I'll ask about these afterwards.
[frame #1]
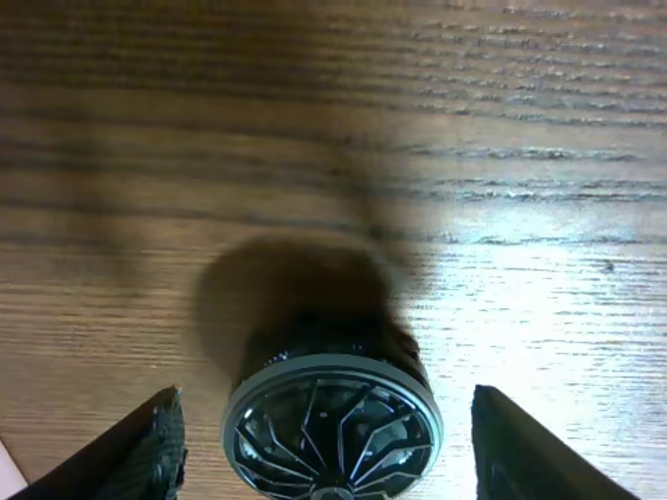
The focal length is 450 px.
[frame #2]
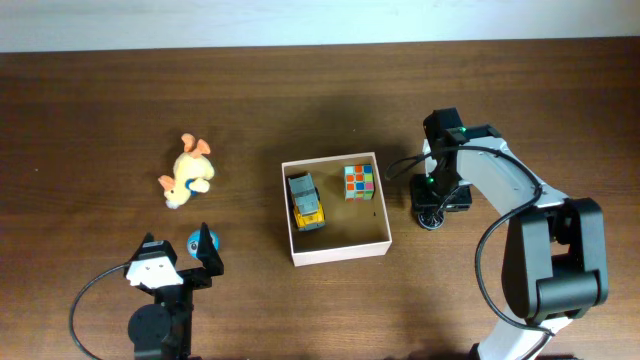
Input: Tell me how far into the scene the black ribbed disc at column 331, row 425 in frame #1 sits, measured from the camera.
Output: 0.101 metres
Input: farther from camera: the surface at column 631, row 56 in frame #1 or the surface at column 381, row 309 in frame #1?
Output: The surface at column 381, row 309 in frame #1
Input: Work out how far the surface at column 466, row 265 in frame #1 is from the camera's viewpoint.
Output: 0.110 metres
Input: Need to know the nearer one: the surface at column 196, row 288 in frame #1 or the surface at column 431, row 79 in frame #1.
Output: The surface at column 431, row 79 in frame #1
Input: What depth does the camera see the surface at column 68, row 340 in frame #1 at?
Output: 0.119 metres
